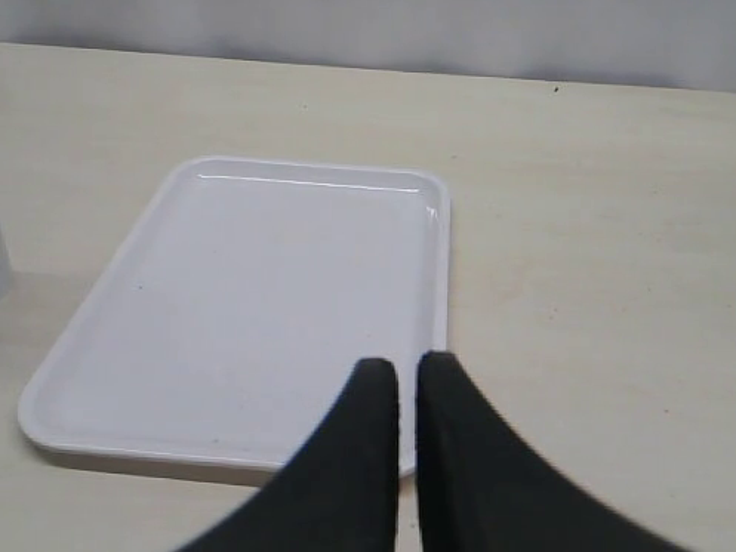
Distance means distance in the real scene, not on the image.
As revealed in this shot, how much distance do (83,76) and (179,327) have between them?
37.2cm

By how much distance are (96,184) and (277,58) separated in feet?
0.878

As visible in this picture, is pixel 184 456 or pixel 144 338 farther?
pixel 144 338

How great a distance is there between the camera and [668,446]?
356mm

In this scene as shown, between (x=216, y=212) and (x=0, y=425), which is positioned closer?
(x=0, y=425)

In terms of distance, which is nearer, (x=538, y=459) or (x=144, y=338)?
(x=538, y=459)

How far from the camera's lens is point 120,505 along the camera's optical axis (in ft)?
1.054

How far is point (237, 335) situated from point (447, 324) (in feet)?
0.386

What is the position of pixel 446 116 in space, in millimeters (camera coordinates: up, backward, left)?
(141, -634, -69)

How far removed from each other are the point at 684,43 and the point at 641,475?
0.478m

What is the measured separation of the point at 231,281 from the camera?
43.8 cm

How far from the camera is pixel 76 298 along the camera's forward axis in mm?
424

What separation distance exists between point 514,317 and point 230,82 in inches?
15.17

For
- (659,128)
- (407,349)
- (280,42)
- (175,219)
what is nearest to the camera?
(407,349)

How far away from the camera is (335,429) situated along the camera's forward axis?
9.1 cm

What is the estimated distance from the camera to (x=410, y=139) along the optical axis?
59.6 cm

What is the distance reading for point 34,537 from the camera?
309mm

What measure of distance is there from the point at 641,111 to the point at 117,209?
0.459 meters

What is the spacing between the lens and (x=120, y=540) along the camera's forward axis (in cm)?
30.9

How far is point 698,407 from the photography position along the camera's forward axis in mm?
376

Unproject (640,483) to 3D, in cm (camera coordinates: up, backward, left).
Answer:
(-9.4, -33.9, -12.4)

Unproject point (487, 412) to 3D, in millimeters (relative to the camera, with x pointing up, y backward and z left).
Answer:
(-17, -95, -15)

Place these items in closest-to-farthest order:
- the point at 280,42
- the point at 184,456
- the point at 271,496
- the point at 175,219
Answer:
the point at 271,496 → the point at 184,456 → the point at 175,219 → the point at 280,42
